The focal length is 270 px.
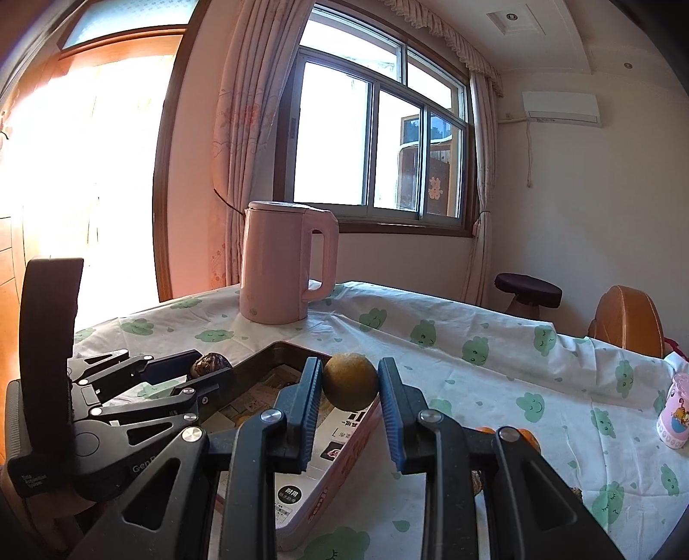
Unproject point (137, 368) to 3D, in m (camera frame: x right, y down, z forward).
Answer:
(-0.154, 0.053, 0.144)

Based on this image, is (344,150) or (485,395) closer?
(485,395)

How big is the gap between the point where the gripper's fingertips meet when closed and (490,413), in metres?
0.235

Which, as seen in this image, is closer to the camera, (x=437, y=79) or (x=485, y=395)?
(x=485, y=395)

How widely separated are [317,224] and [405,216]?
1.449 m

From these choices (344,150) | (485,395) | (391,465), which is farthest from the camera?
(344,150)

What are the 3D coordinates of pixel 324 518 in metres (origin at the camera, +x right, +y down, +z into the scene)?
(-0.017, 0.166, 0.145)

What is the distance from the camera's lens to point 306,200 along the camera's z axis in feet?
4.310

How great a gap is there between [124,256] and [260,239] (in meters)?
0.864

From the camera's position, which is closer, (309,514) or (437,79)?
(309,514)

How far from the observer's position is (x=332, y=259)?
0.457m

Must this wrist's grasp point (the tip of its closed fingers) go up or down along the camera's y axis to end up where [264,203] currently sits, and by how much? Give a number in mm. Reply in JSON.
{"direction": "up", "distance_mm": 195}

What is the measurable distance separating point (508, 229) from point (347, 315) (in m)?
2.328

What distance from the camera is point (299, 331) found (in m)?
0.449

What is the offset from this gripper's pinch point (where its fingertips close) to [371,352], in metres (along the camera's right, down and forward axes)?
(0.035, 0.046, 0.256)

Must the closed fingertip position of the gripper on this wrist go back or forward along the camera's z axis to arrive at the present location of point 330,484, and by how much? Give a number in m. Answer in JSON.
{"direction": "forward", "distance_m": 0.023}

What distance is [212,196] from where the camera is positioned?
0.917 metres

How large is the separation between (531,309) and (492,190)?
1.102 metres

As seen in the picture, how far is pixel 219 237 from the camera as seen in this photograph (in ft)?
3.117

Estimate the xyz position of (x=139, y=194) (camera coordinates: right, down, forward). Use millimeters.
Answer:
(-853, -419, 771)

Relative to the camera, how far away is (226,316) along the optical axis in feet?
1.561

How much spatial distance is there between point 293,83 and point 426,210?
1288 mm

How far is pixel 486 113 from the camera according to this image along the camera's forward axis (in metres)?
1.691

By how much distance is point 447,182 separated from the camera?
2.010 m

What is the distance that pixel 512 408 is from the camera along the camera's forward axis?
26.5cm

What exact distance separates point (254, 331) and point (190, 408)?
31.9 cm

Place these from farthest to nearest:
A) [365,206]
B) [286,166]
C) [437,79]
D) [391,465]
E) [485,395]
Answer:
[437,79]
[365,206]
[286,166]
[485,395]
[391,465]
